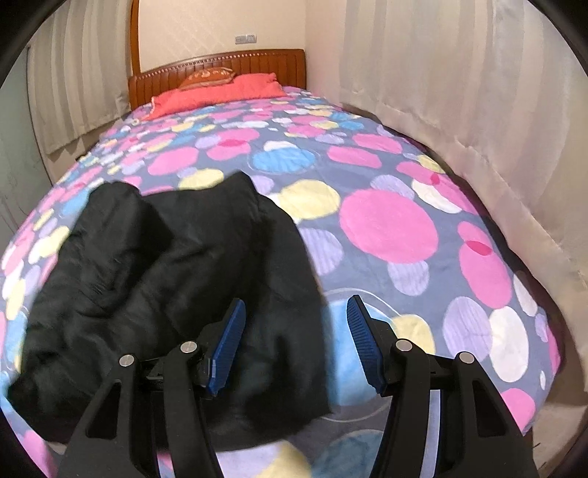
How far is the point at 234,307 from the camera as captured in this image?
10.4 cm

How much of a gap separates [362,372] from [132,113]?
1996 millimetres

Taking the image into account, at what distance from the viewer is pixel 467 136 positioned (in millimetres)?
333

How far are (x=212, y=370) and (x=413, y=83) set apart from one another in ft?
2.41

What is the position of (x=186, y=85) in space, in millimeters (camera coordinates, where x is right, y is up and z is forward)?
(-694, 1020, 1016)

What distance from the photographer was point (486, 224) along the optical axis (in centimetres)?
32.6

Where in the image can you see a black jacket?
(176, 265)

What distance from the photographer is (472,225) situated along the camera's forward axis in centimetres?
32.3

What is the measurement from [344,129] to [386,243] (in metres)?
0.52

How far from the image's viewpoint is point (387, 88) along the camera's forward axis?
0.56m

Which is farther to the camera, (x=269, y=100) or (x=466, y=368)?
(x=269, y=100)

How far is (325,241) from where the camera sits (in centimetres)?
29.7

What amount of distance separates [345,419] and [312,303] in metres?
0.12

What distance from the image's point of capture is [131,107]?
1.17 meters

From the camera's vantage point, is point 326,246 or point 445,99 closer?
point 326,246

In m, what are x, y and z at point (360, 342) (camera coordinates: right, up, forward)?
(0.029, -0.043, 0.093)

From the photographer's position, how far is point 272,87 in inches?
45.06

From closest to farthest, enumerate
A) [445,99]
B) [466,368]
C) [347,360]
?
[466,368] < [347,360] < [445,99]

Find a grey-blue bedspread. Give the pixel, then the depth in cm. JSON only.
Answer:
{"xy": [368, 177], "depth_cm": 41.5}
